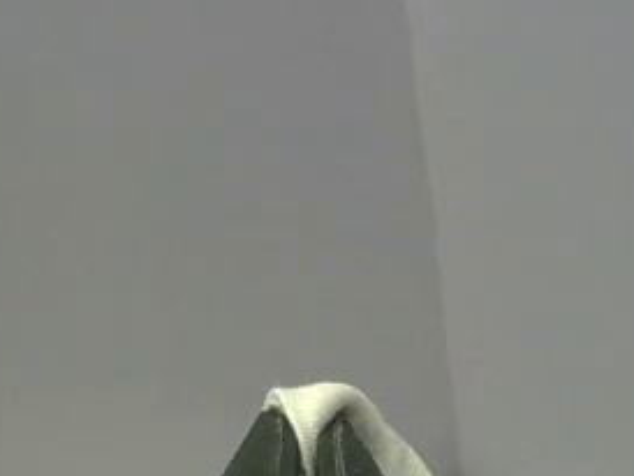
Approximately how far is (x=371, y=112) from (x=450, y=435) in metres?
0.35

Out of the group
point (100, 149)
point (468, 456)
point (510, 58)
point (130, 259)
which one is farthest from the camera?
point (468, 456)

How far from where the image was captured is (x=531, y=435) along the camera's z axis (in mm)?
674

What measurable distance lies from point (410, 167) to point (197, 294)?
18.1 cm

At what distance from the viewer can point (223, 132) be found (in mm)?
599

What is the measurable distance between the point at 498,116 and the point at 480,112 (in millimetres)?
22

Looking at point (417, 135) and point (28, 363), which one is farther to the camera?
point (417, 135)

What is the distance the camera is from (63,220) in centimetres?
58.1

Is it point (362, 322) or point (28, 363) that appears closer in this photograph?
point (28, 363)

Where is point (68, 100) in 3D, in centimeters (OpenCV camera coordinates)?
(-14.7, -8.0, 54.7)

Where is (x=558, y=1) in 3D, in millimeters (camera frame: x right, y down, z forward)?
(122, -119, 471)

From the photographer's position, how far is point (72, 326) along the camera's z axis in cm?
62.1

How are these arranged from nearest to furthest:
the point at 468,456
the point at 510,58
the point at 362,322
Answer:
the point at 510,58
the point at 362,322
the point at 468,456

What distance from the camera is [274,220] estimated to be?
648mm

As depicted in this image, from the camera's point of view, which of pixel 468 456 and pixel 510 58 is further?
pixel 468 456

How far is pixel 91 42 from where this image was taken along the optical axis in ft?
1.76

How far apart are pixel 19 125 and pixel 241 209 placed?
16.0 cm

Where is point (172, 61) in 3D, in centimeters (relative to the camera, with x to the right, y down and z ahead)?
(-8.7, -10.6, 56.3)

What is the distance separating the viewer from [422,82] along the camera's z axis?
64.6 cm

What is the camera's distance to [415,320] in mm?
752

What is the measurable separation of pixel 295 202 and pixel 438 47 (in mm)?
143

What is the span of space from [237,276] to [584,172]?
26.4 centimetres

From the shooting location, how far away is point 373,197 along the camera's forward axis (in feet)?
2.22
